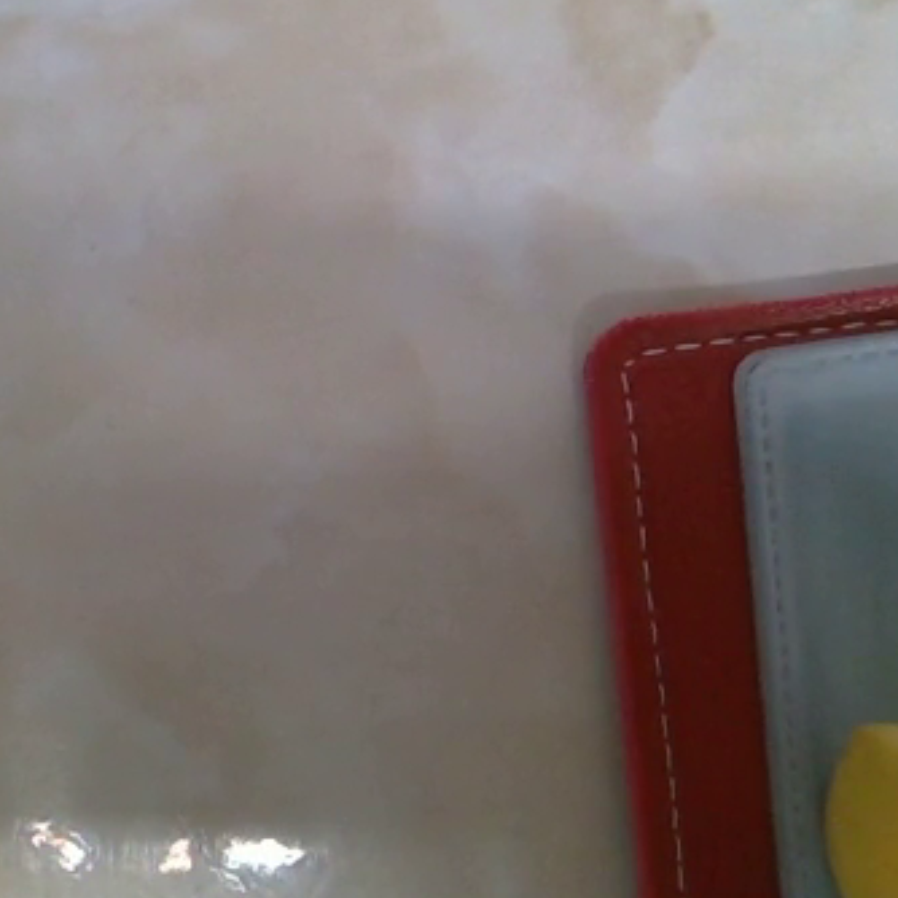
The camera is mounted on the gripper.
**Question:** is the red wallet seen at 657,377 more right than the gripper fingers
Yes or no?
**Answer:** yes

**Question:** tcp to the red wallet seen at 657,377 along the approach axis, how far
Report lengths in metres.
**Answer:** About 0.019m along the axis.

